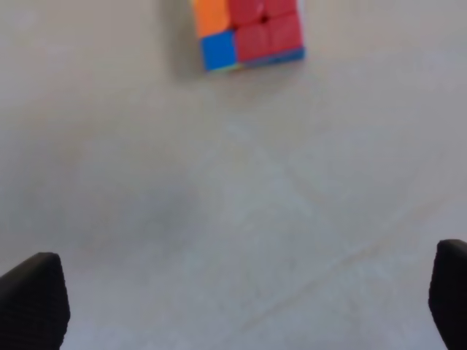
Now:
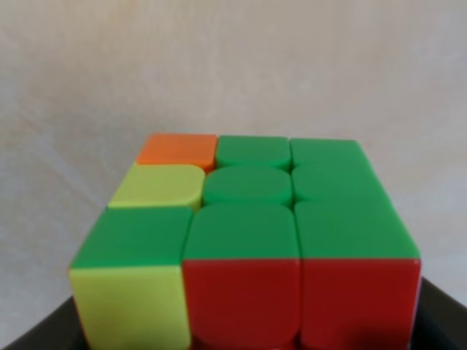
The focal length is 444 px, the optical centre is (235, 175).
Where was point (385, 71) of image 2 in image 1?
out of view
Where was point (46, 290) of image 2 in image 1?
[106, 100]
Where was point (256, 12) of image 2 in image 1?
out of view
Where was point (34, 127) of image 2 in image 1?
out of view
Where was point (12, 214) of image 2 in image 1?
[86, 36]
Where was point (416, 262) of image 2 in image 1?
moved
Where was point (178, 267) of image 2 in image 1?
moved
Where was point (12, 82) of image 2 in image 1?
out of view
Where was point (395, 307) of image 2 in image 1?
moved
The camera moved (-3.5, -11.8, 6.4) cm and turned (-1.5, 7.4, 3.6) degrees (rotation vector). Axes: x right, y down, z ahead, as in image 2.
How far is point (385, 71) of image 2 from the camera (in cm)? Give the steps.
Same point in image 1: out of view, so can't triangulate
Estimated depth: about 19.7 cm
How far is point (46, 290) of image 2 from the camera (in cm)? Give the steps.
Same point in image 1: (106, 100)
Lens distortion: small
Without the rotation = (106, 100) rotated by (1.5, -7.4, -3.6) degrees = (35, 95)
Disparity in y = 95 - 290 = -195 px
Pixels from centre = 95 - 175 = -80 px
Depth = (focal length * move down - pixels from centre * move ahead) / disparity = (444 * (-11.8) - (-80) * 6.4) / (-195) = (-5239.2 - (-512)) / (-195) = -4727.2 / (-195) = 24.2 cm
